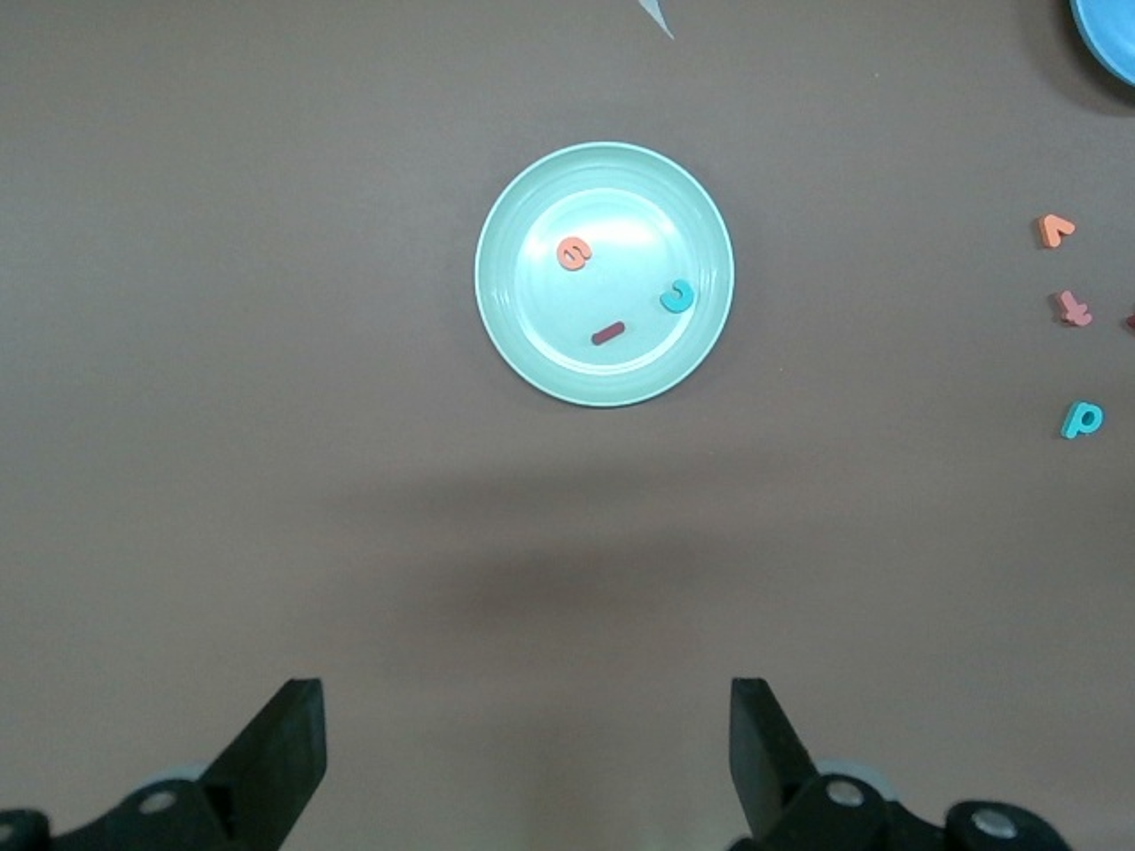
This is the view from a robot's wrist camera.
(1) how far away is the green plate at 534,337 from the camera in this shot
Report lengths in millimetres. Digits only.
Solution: 548
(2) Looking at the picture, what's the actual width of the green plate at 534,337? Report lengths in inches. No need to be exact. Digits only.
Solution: 8
